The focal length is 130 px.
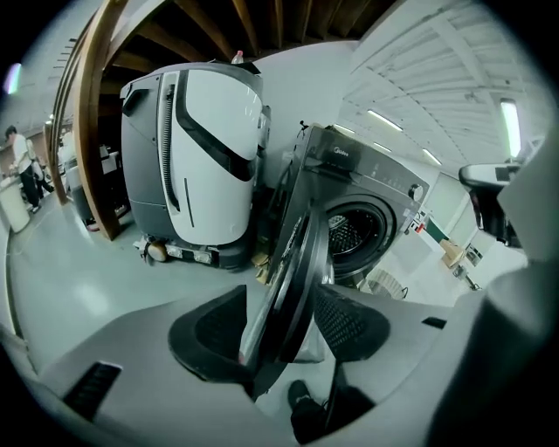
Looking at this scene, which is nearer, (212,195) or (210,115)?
(210,115)

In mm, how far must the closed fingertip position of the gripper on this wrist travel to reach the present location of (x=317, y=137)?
397

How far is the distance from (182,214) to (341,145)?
27.83 inches

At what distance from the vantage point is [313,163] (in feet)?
1.278

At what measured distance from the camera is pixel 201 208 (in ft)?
1.782

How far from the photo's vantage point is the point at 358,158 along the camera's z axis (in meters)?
0.362

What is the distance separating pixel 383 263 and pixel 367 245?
172.7 cm

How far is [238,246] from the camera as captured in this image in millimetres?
742

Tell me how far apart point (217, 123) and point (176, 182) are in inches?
11.56

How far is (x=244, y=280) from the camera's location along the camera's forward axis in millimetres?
781

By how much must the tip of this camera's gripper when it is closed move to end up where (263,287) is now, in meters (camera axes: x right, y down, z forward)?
(-0.112, 0.360, 0.662)

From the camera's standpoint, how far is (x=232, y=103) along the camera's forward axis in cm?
37.8

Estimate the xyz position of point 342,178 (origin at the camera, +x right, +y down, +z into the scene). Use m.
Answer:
(0.209, -0.144, 0.404)

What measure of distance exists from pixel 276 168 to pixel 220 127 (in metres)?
1.385

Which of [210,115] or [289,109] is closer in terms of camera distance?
[210,115]

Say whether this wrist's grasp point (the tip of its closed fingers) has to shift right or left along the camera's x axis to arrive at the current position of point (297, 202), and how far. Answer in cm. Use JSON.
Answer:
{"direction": "right", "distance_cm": 5.6}

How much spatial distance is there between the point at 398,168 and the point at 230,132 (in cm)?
64.1

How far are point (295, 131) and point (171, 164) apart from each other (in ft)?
5.245

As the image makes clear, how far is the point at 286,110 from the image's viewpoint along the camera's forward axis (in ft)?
4.474

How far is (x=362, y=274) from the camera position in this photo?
2.671ft

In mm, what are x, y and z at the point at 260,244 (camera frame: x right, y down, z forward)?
(-152, 184, 1031)

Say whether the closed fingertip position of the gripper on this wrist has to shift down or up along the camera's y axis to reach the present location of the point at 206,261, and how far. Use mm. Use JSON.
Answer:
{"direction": "down", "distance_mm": 194}

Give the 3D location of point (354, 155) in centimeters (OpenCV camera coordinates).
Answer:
(23.4, -20.8, 35.9)

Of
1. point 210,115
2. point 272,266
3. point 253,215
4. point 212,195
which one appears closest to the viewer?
point 210,115

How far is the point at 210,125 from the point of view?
384 mm

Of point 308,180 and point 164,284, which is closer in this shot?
point 308,180

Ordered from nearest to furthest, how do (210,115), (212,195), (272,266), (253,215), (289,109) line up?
(210,115) < (212,195) < (272,266) < (253,215) < (289,109)
